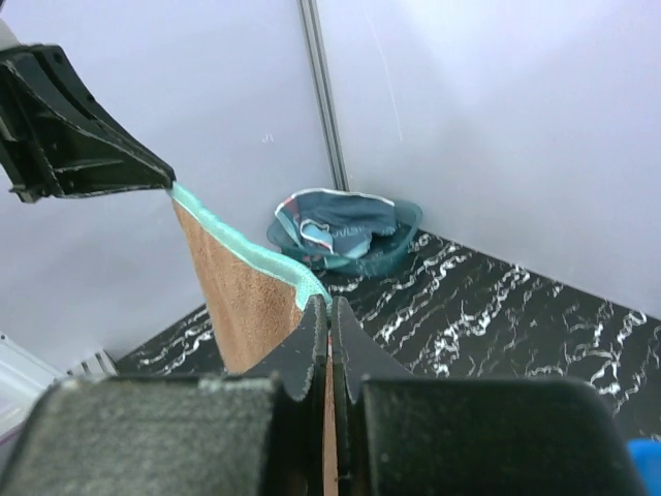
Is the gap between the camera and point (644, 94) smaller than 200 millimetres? no
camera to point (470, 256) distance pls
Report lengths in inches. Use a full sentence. The distance from the camera to point (470, 256) is 36.0 inches.
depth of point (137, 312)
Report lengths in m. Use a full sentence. From the viewpoint of this photo, point (137, 312) is 0.906 metres away.
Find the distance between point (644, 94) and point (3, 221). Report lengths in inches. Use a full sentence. distance from point (644, 94) to point (3, 221) is roughly 40.1 inches
